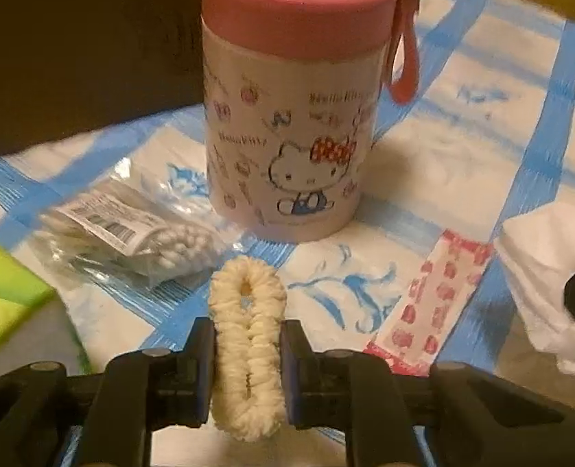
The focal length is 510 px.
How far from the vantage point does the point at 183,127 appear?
0.315 meters

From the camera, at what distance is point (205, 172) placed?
0.292 meters

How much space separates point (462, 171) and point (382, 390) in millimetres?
245

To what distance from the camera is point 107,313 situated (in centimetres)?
22.9

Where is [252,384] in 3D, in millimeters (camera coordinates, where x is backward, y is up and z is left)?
(-135, -41, 9)

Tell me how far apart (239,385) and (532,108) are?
332 mm

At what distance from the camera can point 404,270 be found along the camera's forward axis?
0.846 ft

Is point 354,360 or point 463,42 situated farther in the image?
point 463,42

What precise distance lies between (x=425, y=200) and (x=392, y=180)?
0.076ft

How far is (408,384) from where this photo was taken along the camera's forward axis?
3.92 inches

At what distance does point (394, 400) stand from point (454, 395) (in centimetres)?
1.2

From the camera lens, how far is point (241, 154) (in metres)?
0.229

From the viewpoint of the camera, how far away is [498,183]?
303 mm

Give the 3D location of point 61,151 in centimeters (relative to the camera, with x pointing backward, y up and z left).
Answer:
(-29.5, 5.0, 14.1)

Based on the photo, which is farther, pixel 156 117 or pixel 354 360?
pixel 156 117

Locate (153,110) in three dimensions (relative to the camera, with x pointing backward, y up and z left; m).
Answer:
(-0.317, 0.080, 0.086)

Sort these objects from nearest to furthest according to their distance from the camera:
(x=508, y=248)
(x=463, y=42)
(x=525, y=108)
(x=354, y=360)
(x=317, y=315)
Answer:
(x=354, y=360), (x=508, y=248), (x=317, y=315), (x=525, y=108), (x=463, y=42)

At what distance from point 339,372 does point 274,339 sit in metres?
0.045

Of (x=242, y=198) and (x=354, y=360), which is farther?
(x=242, y=198)

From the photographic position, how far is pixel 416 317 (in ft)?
0.764

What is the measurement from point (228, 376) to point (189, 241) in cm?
10.8

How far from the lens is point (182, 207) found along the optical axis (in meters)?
0.273

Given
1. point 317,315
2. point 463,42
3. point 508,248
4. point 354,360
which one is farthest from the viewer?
point 463,42
